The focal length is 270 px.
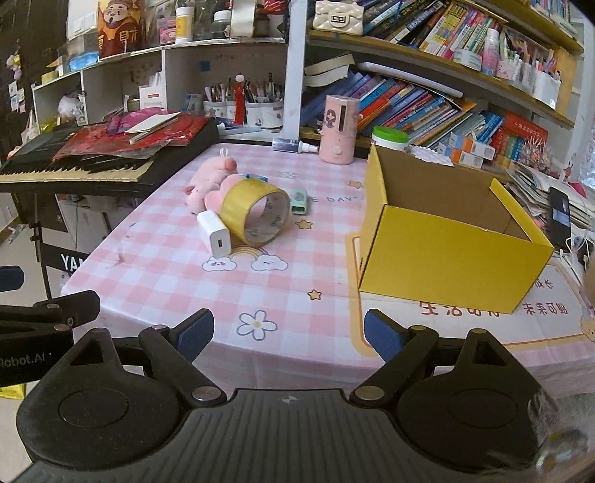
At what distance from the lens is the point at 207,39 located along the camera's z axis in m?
0.645

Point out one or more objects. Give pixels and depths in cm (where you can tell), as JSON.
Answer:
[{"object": "Yamaha keyboard", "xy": [93, 163], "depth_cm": 52.0}, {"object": "pink plush pig", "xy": [208, 178], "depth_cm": 40.9}, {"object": "pink canister", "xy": [340, 130], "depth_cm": 58.9}, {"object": "spray bottle", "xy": [293, 145], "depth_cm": 67.1}, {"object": "pink checked tablecloth", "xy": [186, 275], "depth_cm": 32.4}, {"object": "gold tape roll", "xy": [256, 213]}]

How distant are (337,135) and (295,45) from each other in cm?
25.6

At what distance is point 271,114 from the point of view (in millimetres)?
824

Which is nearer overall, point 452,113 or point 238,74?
point 452,113

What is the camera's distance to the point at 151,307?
10.93 inches

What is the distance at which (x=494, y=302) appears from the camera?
0.285m

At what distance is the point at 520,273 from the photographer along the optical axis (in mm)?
249

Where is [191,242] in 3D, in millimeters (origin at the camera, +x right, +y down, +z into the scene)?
(-133, -6, 375)

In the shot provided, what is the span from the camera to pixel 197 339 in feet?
0.370

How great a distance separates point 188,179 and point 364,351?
0.462 metres

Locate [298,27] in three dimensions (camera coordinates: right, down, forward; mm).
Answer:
(27, -529, 517)

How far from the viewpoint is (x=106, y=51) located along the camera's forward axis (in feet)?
1.931

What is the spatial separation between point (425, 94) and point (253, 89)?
54.6 cm

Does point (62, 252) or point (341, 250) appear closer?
point (341, 250)

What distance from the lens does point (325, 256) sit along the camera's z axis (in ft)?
1.205

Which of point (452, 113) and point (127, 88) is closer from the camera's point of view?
point (452, 113)

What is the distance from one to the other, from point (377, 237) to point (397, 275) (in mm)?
57
